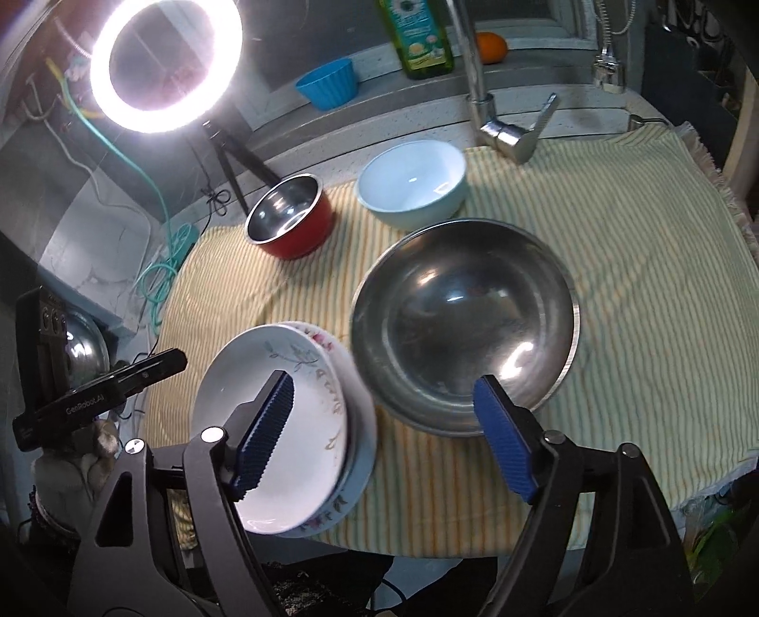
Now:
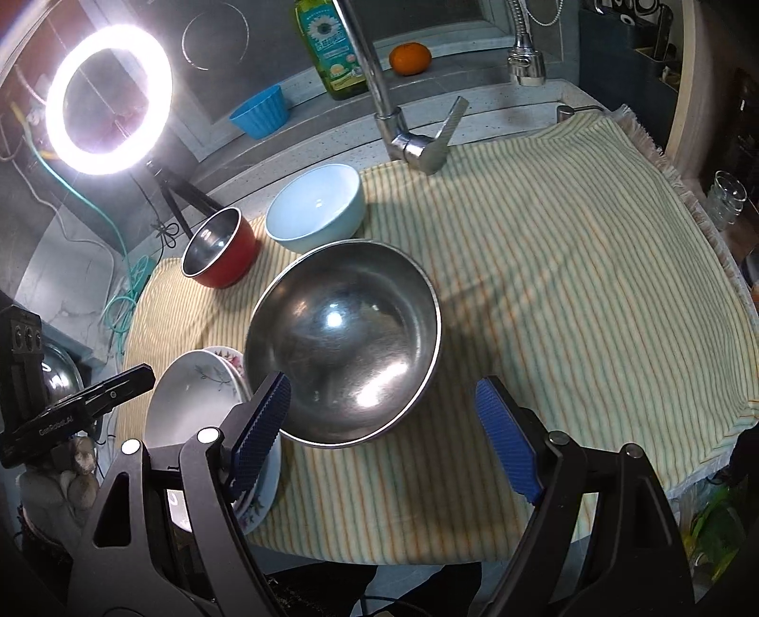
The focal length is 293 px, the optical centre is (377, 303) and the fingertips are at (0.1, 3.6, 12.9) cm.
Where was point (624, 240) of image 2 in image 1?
[692, 251]
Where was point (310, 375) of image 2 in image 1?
[423, 357]
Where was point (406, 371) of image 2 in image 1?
[534, 358]
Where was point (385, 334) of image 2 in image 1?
[510, 318]
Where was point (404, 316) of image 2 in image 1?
[531, 301]
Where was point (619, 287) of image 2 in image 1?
[688, 294]
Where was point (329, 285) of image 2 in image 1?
[448, 263]
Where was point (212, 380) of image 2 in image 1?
[285, 359]
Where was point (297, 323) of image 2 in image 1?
[410, 301]
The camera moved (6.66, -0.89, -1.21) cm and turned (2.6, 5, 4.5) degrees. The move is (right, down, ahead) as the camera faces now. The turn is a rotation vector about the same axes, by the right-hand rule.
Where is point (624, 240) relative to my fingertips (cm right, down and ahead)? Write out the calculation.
In image 1: (692, 251)
Lens distortion: too large to triangulate
Depth by eye: about 19.9 cm
Right of the camera: about 23.5 cm
Down from the camera: about -6.0 cm
From the fingertips = (right, down, depth) - fingertips = (23.5, -6.0, 19.9) - (0.1, 3.6, 12.9) = (23.4, -9.6, 7.0) cm
Is that point where the fingertips would close? no
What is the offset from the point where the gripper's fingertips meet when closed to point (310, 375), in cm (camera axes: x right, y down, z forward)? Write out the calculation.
In image 1: (423, 357)
Lens distortion: small
Corrected for the turn = (423, 357) rotated by (-2.6, -5, -4.5) degrees = (402, 367)
Parallax in x = 402 - 310 = 92 px
Pixels from centre = 402 - 377 = 25 px
Depth = (focal length * move right - pixels from centre * move ahead) / parallax = (293 * 6.66 - 25 * (-1.21)) / 92 = (1951.38 - (-30.25)) / 92 = 1981.63 / 92 = 21.5 cm
Right of the camera: about -5.1 cm
Down from the camera: about 5.5 cm
From the fingertips = (right, down, depth) - fingertips = (-5.1, 5.5, 21.5) - (0.1, 3.6, 12.9) = (-5.2, 1.9, 8.6) cm
Is that point where the fingertips would close? no
